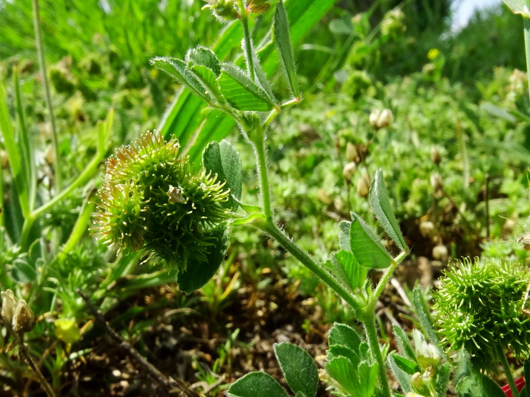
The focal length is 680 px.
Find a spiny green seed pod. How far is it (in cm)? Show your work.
Position in the image: (160, 202)
Edges: (106, 163), (217, 246)
Span in the image = √((217 − 106)² + (246 − 163)²) = 139 px
Real span ≈ 1.4 cm
Distance from the camera = focal length × real span ÷ span in the image = 680 × 1.4 ÷ 139 = 6.8 cm
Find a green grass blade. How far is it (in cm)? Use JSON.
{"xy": [311, 4], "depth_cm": 10.6}
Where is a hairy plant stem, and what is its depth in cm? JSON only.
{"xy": [44, 80], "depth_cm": 13.0}
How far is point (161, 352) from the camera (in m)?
0.118
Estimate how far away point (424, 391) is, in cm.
7.0
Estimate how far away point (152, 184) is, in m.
0.069
